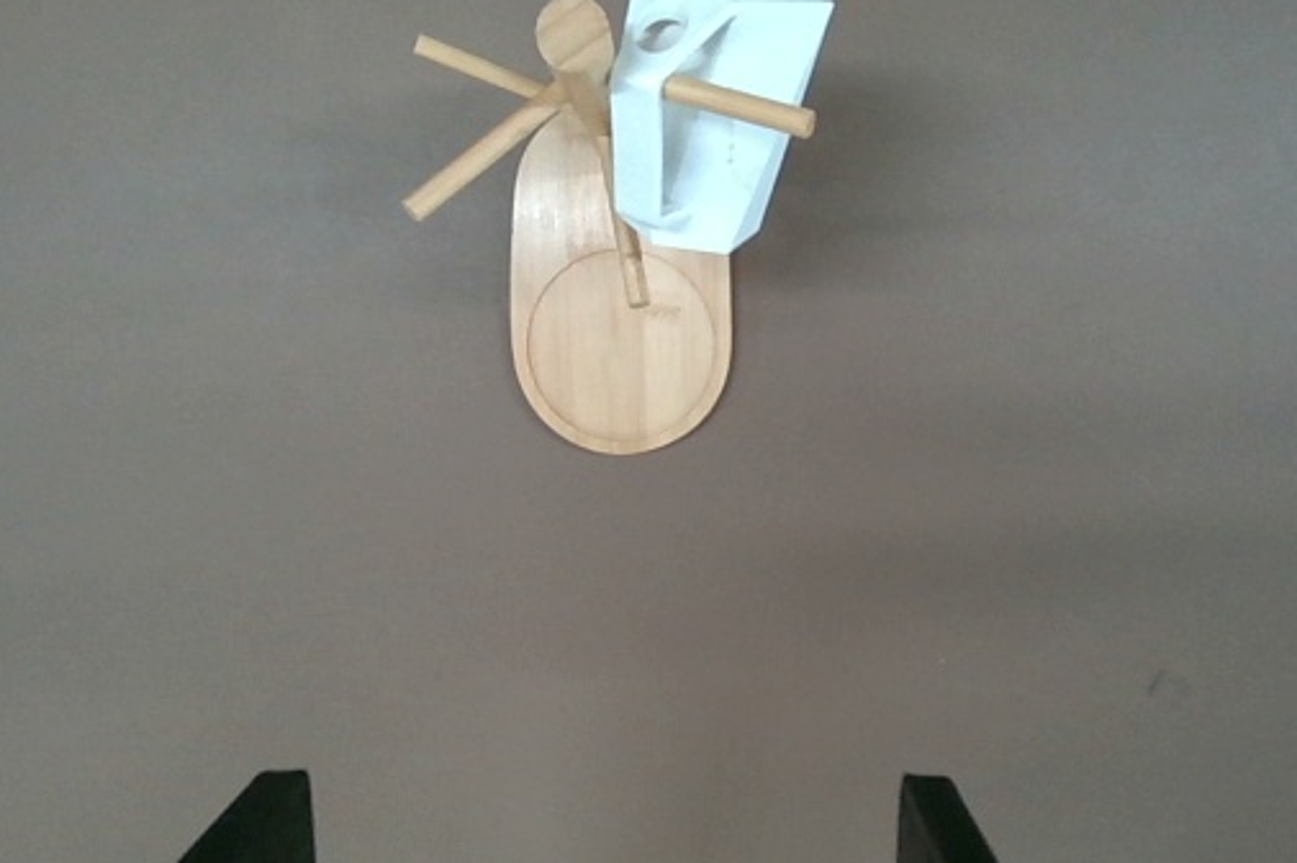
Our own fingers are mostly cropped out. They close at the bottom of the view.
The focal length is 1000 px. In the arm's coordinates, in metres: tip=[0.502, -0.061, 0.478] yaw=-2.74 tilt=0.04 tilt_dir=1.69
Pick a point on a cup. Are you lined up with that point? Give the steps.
Cup: at (720, 137)
Going straight down, the gripper lands at: (662, 457)
Offset right in the image ≈ 0.031 m
Offset up in the image ≈ 0.155 m
Image right, in the arm's axes = (cos(yaw), sin(yaw)) = (cos(-2.74), sin(-2.74)) = (-0.920, -0.391)
Image up, in the arm's axes = (-sin(yaw), cos(yaw)) = (0.391, -0.920)
Move = offset right × image right + offset up × image up = 0.031 × (-0.920, -0.391) + 0.155 × (0.391, -0.920) = (0.032, -0.155) m
Goal = tip + move = (0.502, -0.061) + (0.032, -0.155) = (0.534, -0.216) m
Distance to move = √(0.032² + (-0.155)²) = 0.158 m
Lined up (within 0.02 m)? 0.158 ≥ 0.02, so no
